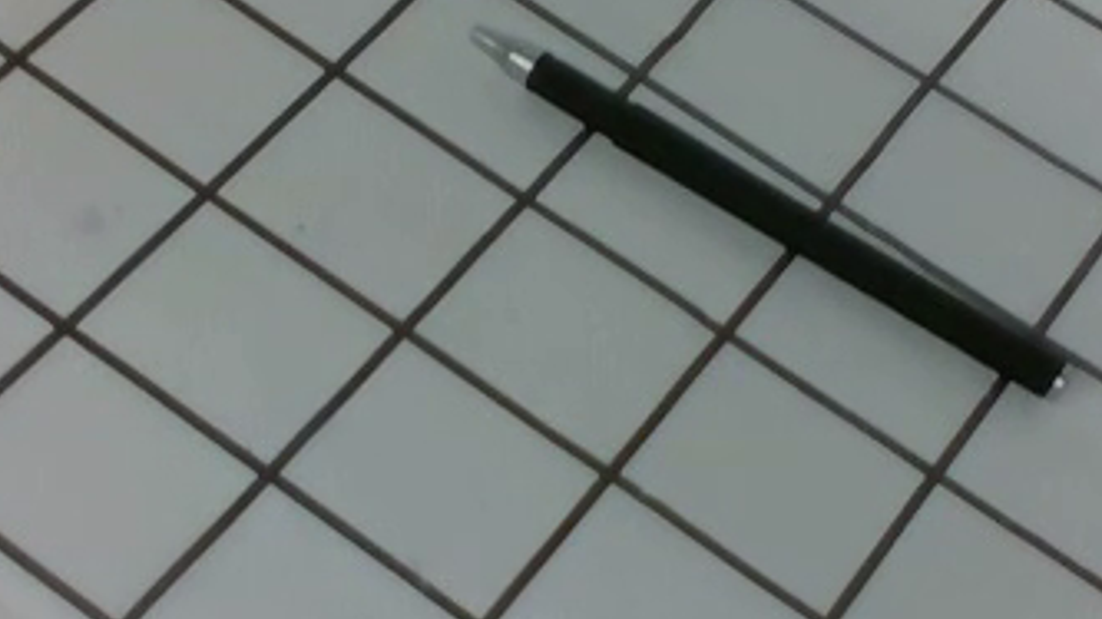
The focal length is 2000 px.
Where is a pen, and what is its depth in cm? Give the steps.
Pixel: (977, 329)
Edge pixels: (474, 32), (1061, 378)
Apparent size = √((1061 − 474)² + (378 − 32)²) = 681 px
Actual size ≈ 14.1 cm
Distance = focal length × actual size / apparent size = 2000 × 14.1 / 681 = 41.4 cm
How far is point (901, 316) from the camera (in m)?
0.41
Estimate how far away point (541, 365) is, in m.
0.40
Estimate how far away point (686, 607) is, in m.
0.38
